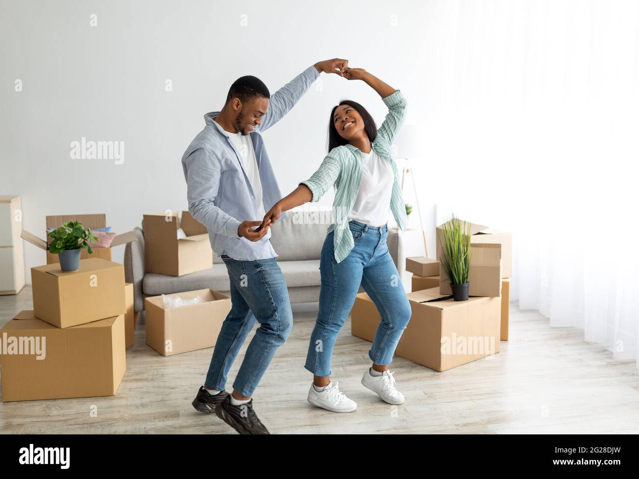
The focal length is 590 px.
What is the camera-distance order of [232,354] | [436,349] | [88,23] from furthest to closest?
[88,23]
[436,349]
[232,354]

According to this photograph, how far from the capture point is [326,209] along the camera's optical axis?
4715mm

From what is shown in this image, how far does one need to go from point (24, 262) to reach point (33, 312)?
2.53 metres

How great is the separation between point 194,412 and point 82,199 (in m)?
3.18

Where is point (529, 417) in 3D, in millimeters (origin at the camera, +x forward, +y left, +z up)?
(2478, -889, -755)

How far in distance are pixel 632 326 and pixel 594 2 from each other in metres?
1.91

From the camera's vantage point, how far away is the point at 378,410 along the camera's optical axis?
255 cm

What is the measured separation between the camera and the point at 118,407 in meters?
2.56

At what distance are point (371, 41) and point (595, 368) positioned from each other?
3619 mm

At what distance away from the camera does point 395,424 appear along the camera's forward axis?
2.41 metres

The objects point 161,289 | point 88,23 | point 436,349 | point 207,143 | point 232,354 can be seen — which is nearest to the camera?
point 207,143

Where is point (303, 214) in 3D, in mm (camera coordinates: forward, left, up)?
(4328, 115, 183)

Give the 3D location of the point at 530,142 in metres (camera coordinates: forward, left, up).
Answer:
(4.21, -1.52, 0.70)

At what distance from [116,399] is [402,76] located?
4075mm

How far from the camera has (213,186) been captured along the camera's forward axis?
200cm

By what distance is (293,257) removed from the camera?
431cm

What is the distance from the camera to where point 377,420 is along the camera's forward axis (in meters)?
2.45

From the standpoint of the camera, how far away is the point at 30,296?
15.4 feet

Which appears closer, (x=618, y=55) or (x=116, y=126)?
(x=618, y=55)

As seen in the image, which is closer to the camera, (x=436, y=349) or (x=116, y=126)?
(x=436, y=349)

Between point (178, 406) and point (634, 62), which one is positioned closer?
point (178, 406)

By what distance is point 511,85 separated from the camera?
4.42 m

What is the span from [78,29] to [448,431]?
443 centimetres
